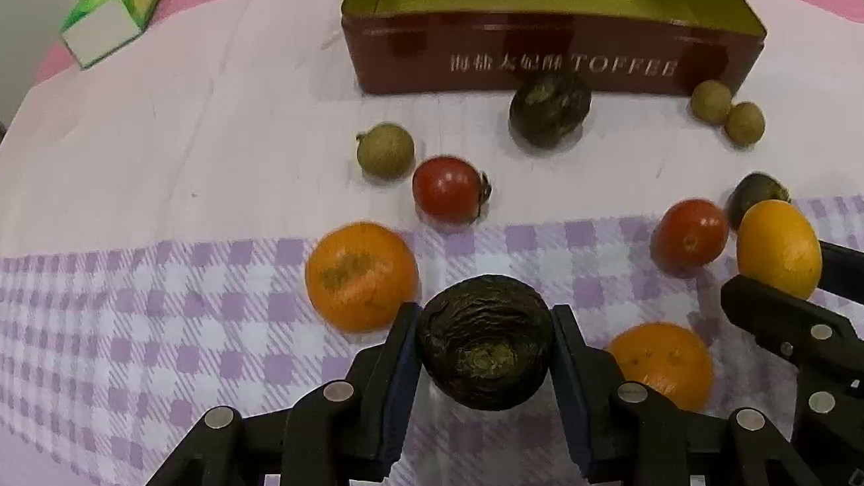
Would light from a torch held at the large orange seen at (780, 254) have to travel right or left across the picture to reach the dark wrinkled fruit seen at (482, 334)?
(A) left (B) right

A

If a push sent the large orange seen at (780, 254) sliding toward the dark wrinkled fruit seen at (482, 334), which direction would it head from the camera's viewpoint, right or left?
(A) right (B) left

B

